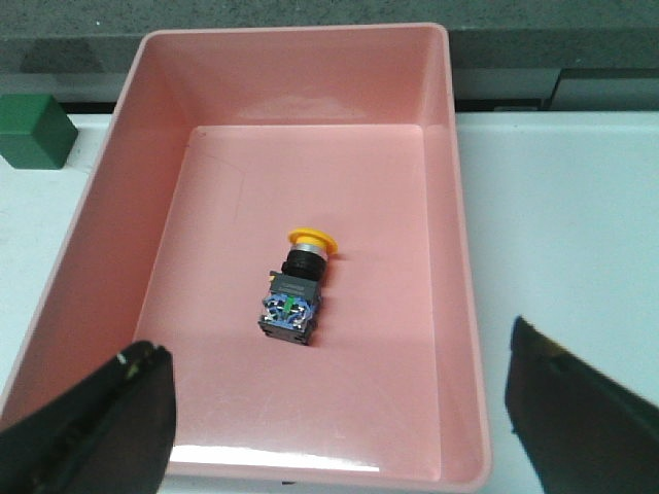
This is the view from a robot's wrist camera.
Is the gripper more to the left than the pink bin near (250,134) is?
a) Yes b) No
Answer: b
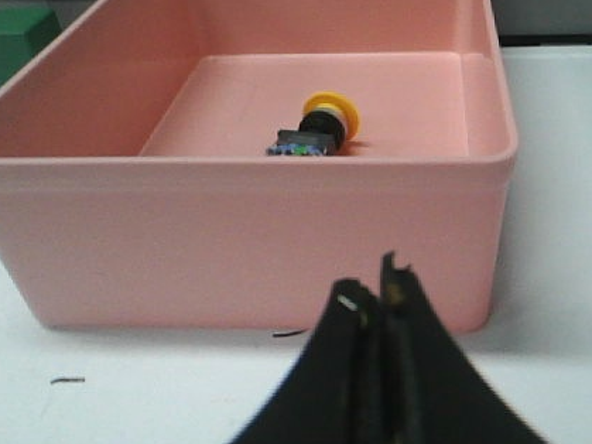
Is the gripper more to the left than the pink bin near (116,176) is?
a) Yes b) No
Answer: b
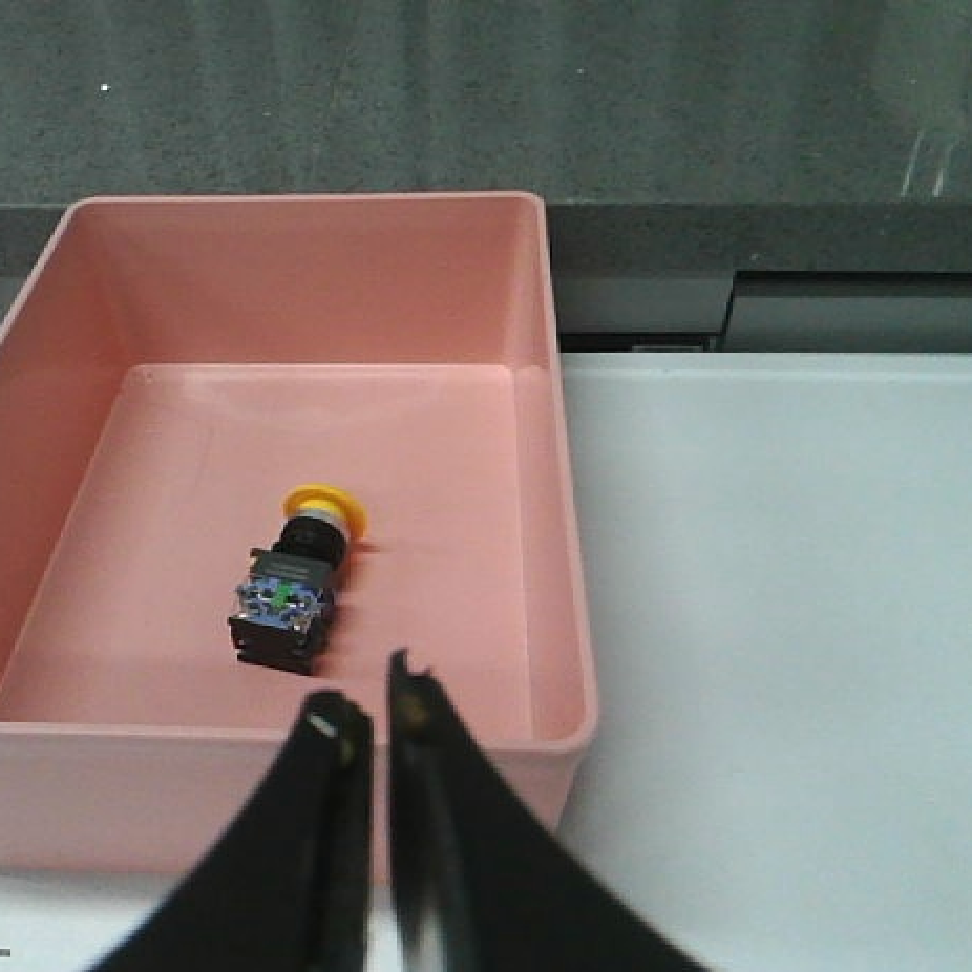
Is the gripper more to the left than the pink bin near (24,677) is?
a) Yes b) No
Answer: b
